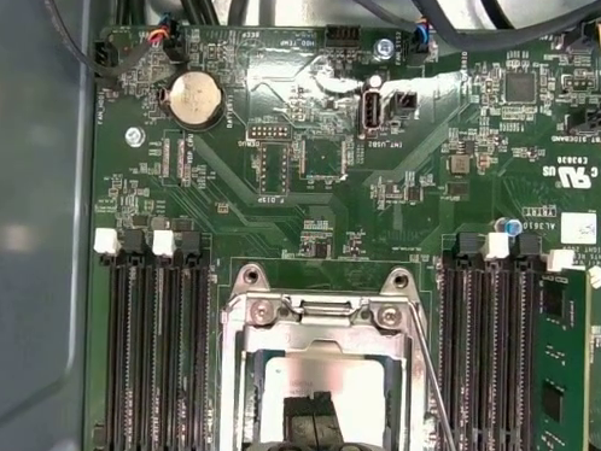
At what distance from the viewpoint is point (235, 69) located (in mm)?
182

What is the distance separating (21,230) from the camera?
14.0cm

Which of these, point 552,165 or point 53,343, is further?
point 552,165

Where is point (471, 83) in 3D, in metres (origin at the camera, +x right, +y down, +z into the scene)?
(0.065, -0.054, 0.183)

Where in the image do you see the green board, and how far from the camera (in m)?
(309, 180), 0.182 m

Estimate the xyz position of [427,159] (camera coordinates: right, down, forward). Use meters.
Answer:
(0.048, -0.025, 0.182)

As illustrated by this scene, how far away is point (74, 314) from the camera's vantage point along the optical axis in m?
0.173

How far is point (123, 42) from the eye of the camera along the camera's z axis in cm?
18.2

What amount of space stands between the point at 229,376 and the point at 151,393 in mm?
30

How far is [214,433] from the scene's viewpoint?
0.178 meters

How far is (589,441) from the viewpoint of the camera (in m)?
0.180

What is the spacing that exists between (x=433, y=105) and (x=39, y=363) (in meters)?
0.165

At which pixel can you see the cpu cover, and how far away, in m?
(239, 385), 0.177 m

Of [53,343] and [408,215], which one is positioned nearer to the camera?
[53,343]

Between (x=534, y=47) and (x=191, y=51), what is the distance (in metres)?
0.131

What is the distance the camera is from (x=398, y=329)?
0.175 meters

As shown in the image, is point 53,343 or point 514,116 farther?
point 514,116

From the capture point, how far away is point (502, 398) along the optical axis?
6.96 inches

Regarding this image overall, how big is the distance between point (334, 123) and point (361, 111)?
0.52 inches
